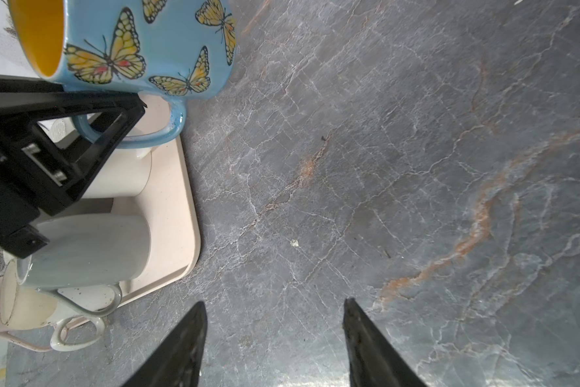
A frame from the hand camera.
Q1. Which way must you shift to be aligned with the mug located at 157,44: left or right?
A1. For the mug located at 157,44, it's left.

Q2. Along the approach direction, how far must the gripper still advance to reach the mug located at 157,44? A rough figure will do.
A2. I'd say 0.09 m.

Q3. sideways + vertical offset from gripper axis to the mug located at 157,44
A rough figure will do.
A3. Move the gripper 0.06 m to the left and 0.10 m up.

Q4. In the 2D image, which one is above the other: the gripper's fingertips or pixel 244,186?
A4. Pixel 244,186 appears above the gripper's fingertips in the 2D image.

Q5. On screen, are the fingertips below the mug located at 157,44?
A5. Yes.

